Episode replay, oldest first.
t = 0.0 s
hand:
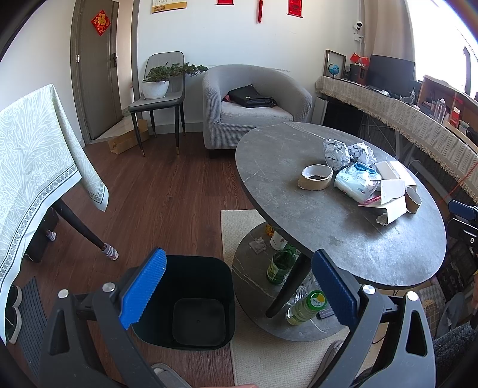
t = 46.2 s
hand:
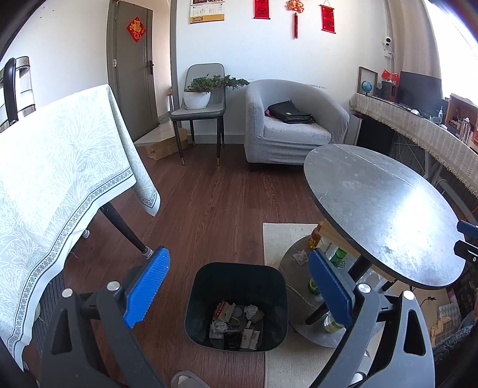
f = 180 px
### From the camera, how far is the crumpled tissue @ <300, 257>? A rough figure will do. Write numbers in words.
Six hundred seventeen millimetres

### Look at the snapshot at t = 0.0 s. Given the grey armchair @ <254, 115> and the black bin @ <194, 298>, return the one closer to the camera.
The black bin

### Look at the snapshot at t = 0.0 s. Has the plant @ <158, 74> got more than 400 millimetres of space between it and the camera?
Yes

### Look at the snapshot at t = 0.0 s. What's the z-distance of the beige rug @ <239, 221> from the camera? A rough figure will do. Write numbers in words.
Eight hundred seventy-three millimetres

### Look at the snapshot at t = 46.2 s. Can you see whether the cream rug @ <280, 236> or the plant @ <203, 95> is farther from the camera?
The plant

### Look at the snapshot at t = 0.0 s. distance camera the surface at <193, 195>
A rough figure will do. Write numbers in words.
Nine hundred ninety-two millimetres

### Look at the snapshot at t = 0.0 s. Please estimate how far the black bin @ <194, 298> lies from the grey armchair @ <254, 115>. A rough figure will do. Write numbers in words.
One thousand twenty-seven millimetres

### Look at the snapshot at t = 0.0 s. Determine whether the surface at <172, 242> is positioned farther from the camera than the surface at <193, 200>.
No

